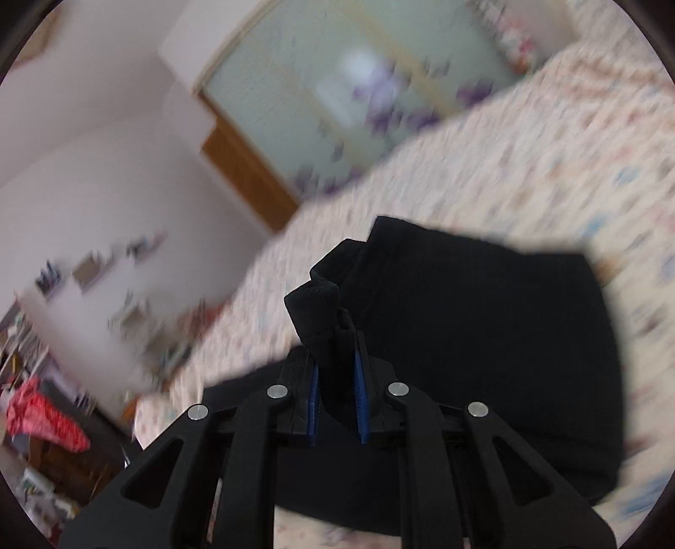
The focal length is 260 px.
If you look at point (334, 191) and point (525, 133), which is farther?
point (334, 191)

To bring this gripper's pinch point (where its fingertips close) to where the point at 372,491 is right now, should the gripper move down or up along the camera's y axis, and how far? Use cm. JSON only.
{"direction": "down", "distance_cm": 14.2}

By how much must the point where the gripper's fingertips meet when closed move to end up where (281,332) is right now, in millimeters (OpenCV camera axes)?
(-120, 86, 407)

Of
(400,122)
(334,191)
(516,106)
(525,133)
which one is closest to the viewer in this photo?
(525,133)

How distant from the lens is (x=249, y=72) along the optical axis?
5.627 ft

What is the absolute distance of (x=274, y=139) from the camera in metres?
2.111

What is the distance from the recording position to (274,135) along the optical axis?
2.084 meters

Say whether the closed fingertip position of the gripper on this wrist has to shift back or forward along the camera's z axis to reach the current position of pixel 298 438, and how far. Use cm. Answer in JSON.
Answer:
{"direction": "back", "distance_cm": 6.5}

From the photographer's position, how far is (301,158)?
2172 mm

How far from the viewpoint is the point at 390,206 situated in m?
0.711

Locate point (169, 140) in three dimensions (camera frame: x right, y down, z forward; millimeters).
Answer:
(-2265, -1810, 2624)

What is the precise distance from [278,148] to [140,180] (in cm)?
169.5

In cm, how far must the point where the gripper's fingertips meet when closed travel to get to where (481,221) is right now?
32.4

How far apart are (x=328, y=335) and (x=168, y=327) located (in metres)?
2.332

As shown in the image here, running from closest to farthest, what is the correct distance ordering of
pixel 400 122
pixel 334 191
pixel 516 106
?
pixel 516 106, pixel 400 122, pixel 334 191

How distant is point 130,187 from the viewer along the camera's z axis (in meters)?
2.061

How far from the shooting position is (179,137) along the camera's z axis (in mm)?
2776

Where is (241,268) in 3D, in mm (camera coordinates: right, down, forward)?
(-1164, -78, 3019)

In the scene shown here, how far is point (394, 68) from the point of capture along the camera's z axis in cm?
146.0

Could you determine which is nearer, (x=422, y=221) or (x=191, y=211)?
(x=422, y=221)

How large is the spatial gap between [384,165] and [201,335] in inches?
74.55

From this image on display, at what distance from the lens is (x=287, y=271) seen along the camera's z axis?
0.831 metres

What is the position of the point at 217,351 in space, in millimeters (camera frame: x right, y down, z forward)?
(-354, 224, 686)

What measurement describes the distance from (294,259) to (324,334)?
79.8 cm

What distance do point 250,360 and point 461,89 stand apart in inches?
83.03

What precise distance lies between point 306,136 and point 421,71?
3.679ft

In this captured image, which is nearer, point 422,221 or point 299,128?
point 422,221
